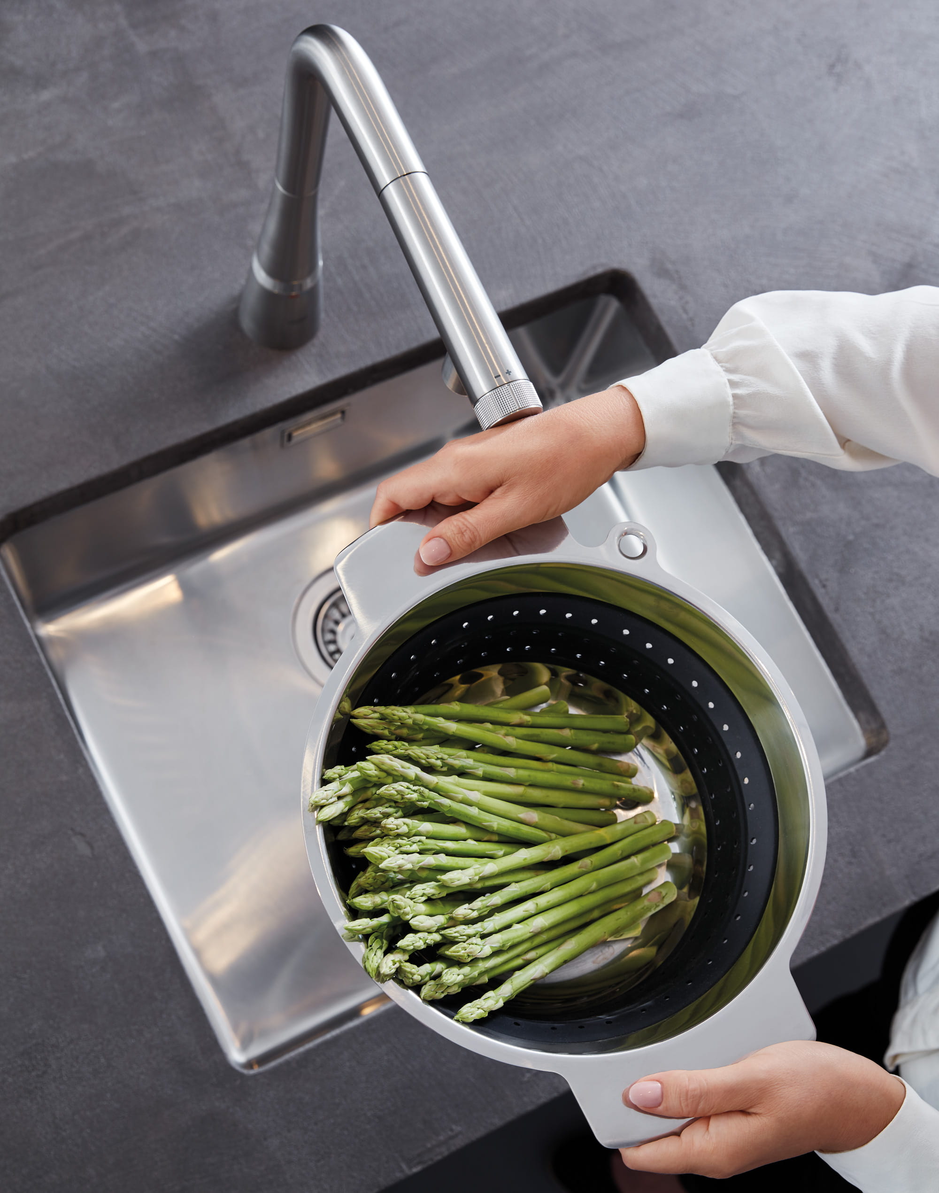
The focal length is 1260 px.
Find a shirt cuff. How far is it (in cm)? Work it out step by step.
Location: (684, 411)
Edge pixels: (677, 467), (688, 352)
Span in the image = √((688 − 677)² + (467 − 352)²) = 116 px
Physical span ≈ 6.2 cm
Distance = focal length × physical span / span in the image = 1260 × 6.2 / 116 = 67.3 cm
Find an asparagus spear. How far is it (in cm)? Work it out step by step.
Location: (523, 746)
Edge pixels: (382, 722), (635, 772)
Span in the image = √((635 − 382)² + (772 − 722)²) = 258 px
Physical span ≈ 13.8 cm
Distance = focal length × physical span / span in the image = 1260 × 13.8 / 258 = 67.4 cm
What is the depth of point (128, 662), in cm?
83.8
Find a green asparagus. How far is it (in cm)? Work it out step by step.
Location: (543, 853)
Edge pixels: (441, 879), (672, 825)
Span in the image = √((672 − 441)² + (879 − 825)²) = 237 px
Physical span ≈ 12.4 cm
Distance = focal length × physical span / span in the image = 1260 × 12.4 / 237 = 65.9 cm
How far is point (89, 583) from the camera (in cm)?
83.8
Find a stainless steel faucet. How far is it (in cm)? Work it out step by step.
Location: (404, 208)
Edge pixels: (290, 54), (487, 426)
Span in the image = √((487 − 290)² + (426 − 54)²) = 421 px
Physical span ≈ 19.6 cm
Distance = focal length × physical span / span in the image = 1260 × 19.6 / 421 = 58.7 cm
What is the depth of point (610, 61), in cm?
84.4
